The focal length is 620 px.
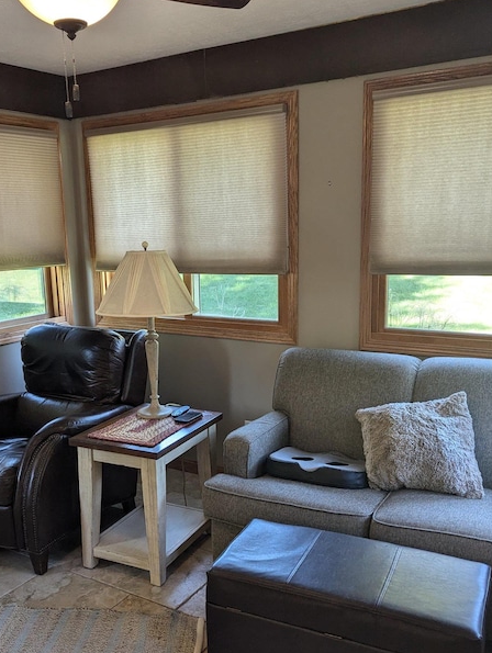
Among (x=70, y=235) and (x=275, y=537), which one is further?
(x=70, y=235)

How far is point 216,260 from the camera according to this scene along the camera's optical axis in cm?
365

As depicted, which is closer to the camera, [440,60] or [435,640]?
[435,640]

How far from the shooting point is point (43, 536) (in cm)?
278

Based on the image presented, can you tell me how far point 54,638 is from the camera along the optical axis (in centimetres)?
237

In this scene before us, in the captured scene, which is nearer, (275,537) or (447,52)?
(275,537)

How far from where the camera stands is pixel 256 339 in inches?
142

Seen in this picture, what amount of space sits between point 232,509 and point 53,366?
56.2 inches

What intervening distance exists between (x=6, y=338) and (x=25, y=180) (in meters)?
0.98

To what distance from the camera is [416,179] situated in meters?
3.06

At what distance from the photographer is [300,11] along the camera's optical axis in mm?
2903

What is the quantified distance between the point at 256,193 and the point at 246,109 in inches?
17.9

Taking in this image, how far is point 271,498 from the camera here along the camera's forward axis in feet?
8.38

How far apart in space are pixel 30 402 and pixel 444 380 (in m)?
2.20

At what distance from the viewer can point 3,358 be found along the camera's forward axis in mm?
3724

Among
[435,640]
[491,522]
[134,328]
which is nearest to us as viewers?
[435,640]

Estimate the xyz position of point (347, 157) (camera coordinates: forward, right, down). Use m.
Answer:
(3.23, 0.51, -0.85)

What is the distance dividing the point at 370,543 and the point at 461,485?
519mm

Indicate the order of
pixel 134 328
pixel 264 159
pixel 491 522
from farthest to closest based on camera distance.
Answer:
pixel 134 328, pixel 264 159, pixel 491 522

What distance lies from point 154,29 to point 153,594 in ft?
8.60

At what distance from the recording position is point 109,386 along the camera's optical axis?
3.36 meters

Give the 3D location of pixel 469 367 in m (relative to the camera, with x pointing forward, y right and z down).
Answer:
(2.87, 1.00, 0.19)

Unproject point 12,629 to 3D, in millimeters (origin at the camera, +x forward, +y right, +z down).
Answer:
(2421, -943, 1226)
